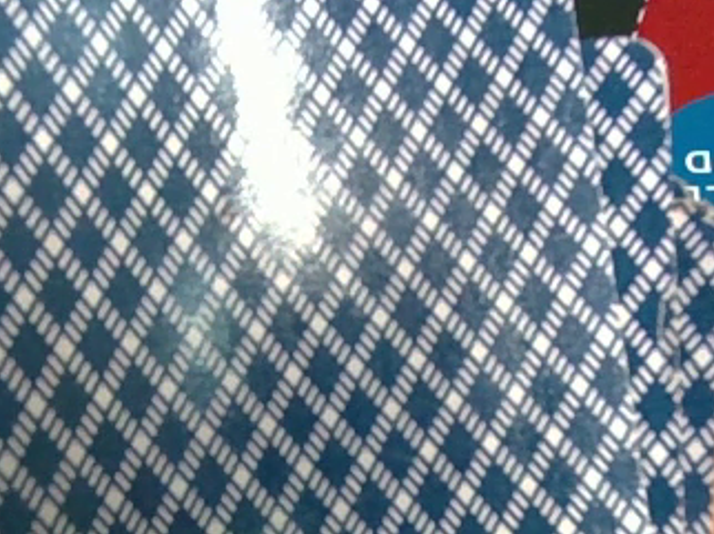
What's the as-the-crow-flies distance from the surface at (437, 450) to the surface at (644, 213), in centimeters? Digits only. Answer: 2.2
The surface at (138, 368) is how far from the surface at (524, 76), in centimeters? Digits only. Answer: 3.3
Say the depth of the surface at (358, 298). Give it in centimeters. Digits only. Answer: 5.7
